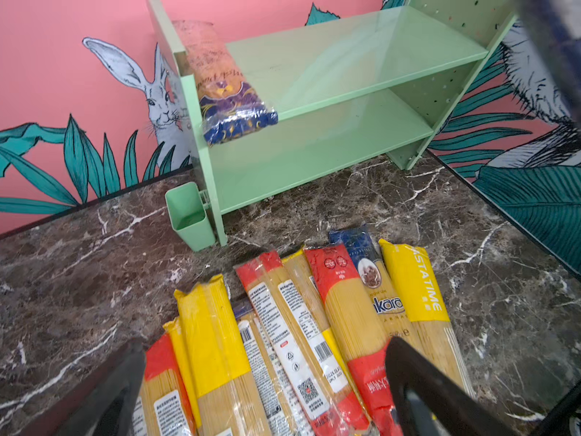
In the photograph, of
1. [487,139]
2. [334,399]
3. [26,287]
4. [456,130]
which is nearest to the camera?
[334,399]

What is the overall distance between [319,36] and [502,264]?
555 mm

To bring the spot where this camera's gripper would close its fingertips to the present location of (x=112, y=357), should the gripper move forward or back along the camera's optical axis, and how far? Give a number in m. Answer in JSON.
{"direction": "back", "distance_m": 0.021}

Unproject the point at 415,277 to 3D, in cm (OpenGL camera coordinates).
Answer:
(22.9, -10.2, -48.9)

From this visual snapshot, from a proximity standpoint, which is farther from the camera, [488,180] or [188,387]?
[488,180]

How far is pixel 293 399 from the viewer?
0.369 meters

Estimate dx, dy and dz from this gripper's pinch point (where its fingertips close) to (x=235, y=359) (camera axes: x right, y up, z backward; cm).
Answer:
(-7.2, -15.1, -27.2)

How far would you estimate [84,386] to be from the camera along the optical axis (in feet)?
0.208

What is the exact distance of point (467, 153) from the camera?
70.7 centimetres

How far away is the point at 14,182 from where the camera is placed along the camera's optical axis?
16.89 inches

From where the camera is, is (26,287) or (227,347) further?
(26,287)

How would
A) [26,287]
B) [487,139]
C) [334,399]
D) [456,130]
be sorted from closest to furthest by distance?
[334,399], [26,287], [487,139], [456,130]

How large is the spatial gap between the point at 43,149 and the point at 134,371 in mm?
571

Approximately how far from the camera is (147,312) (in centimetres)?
42.5

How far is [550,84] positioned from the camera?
531 millimetres

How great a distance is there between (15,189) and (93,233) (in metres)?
0.166

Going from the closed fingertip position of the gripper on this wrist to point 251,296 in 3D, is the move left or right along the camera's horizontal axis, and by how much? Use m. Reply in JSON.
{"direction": "left", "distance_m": 0.058}

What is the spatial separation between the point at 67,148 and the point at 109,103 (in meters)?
0.126

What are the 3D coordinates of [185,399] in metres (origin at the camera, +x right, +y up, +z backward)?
(-0.156, -0.247, -0.349)

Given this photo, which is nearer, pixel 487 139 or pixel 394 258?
pixel 394 258

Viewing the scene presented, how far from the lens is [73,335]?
391mm

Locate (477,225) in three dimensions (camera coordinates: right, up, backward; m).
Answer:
(0.412, -0.013, -0.600)

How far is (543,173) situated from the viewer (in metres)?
0.596

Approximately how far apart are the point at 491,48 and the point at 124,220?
2.455 ft

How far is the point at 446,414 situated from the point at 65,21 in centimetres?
56.8

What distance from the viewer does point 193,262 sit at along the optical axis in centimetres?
48.2

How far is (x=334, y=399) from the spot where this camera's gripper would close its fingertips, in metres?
0.325
